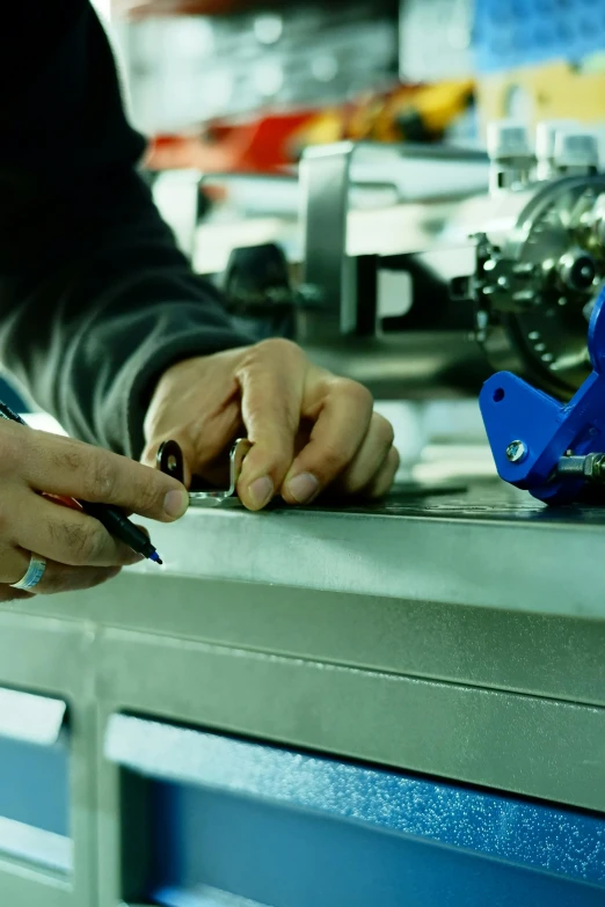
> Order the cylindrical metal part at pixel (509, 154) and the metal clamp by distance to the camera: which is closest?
the metal clamp
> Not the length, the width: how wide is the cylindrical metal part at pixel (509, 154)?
26 millimetres
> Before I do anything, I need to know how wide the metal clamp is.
36 millimetres
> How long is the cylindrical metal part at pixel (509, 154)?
41 millimetres
